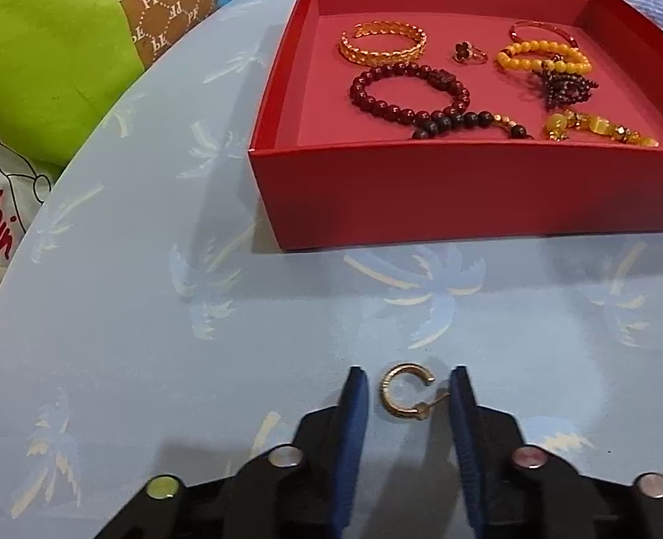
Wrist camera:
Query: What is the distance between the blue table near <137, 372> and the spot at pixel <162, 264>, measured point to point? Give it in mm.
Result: The spot at pixel <162, 264> lies at a distance from the blue table near <137, 372> of about 47 mm.
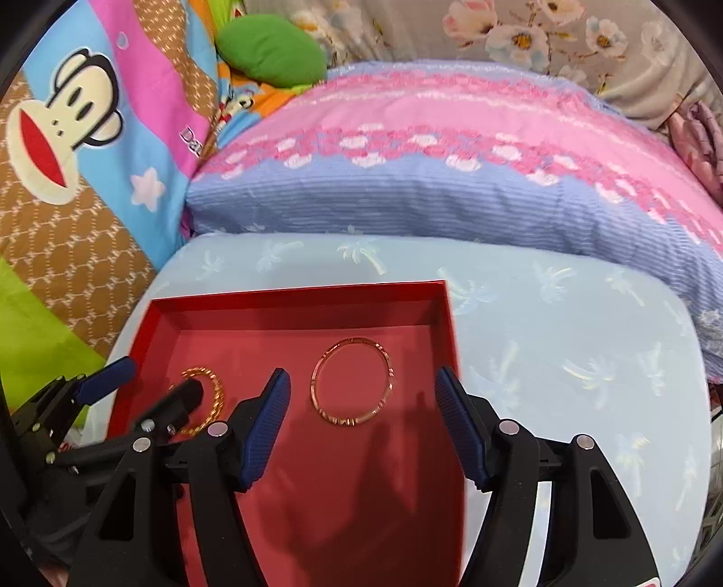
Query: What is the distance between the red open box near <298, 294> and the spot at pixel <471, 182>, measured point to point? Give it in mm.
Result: The spot at pixel <471, 182> lies at a distance from the red open box near <298, 294> of about 201 mm.
